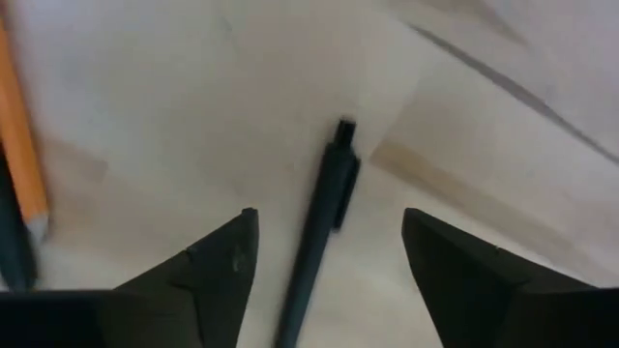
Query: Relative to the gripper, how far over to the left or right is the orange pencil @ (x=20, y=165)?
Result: Left by 0.108 m.
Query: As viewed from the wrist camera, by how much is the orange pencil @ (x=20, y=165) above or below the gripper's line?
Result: Up by 0.021 m.
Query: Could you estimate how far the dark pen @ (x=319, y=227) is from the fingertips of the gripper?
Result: 0.013 m.
